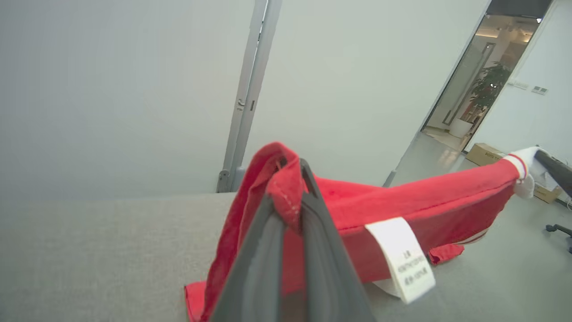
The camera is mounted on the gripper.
| more distant of pixel (48, 40) / pixel (337, 81) | Pixel (337, 81) |
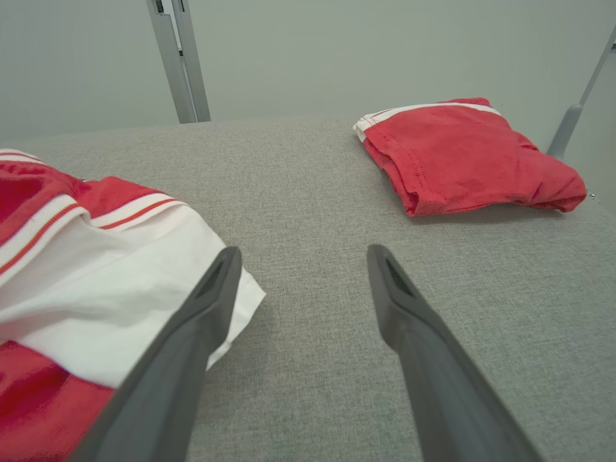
| more distant of pixel (55, 422) / pixel (471, 198) | Pixel (471, 198) |
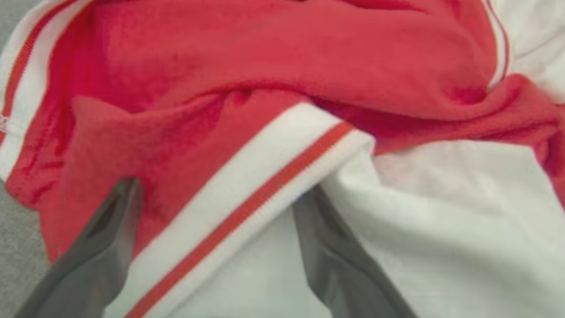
| more distant of pixel (396, 81) / pixel (263, 130) | Pixel (396, 81) |
